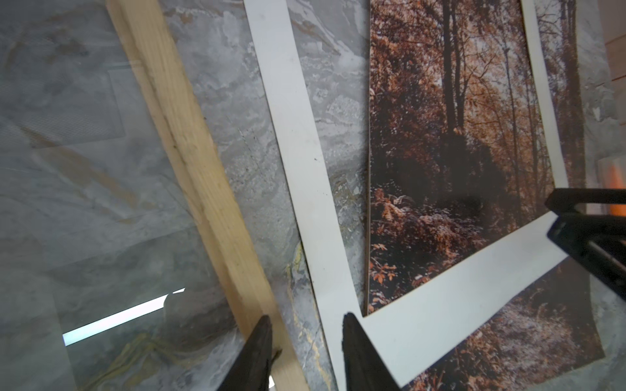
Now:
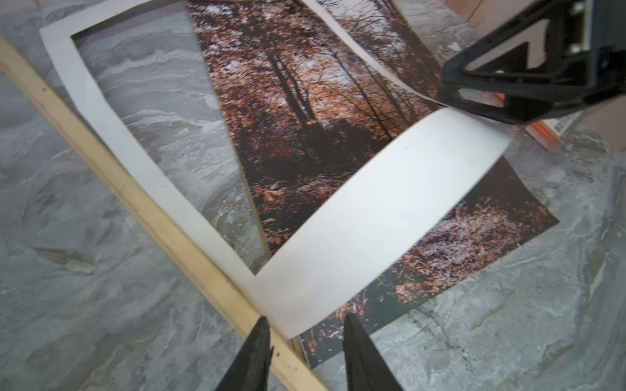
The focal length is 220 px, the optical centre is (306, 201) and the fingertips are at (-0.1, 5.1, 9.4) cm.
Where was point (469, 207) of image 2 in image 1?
[548, 311]
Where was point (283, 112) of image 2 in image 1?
[434, 97]
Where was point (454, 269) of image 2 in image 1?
[520, 375]
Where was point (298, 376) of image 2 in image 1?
out of view
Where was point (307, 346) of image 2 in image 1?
out of view
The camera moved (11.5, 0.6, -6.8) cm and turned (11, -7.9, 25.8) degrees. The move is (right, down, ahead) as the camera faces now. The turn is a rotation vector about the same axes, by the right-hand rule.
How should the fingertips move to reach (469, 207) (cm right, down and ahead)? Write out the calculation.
Match in image 1: (548, 311)
Lens distortion: small
With the camera's turn undone = (548, 311) rotated by (-11, 7.9, -25.8) degrees = (697, 231)
Parallax in x = 697 - 469 = 228 px
Pixels from centre = 697 - 306 = 391 px
Depth = (focal length * move right - pixels from centre * move ahead) / parallax = (220 * 11.5 - 391 * (-6.8)) / 228 = (2530 - (-2658.8)) / 228 = 5188.8 / 228 = 22.8 cm
Right of the camera = (x - centre x) * depth / focal length = (469 - 306) * 22.8 / 220 = 16.9 cm
Down from the camera = (y - centre y) * depth / focal length = (207 - 201) * 22.8 / 220 = 0.6 cm
From the fingertips = (right, down, depth) - fingertips = (16.9, 0.6, 22.8) - (-0.1, 5.1, 9.4) = (17.0, -4.5, 13.4) cm
Would the fingertips close on that exact spot? no
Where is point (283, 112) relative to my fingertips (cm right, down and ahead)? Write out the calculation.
Match in image 1: (434, 97)
Lens distortion: small
With the camera's turn undone = (434, 97) rotated by (-11, 7.9, -25.8) degrees = (413, 89)
Parallax in x = 413 - 283 = 130 px
Pixels from centre = 413 - 306 = 107 px
Depth = (focal length * move right - pixels from centre * move ahead) / parallax = (220 * 11.5 - 107 * (-6.8)) / 130 = (2530 - (-727.6)) / 130 = 3257.6 / 130 = 25.1 cm
Right of the camera ~ -2.6 cm
Down from the camera ~ -9.5 cm
From the fingertips = (right, down, depth) - fingertips = (-2.6, -9.5, 25.1) - (-0.1, 5.1, 9.4) = (-2.5, -14.6, 15.7) cm
Would the fingertips close on that exact spot? no
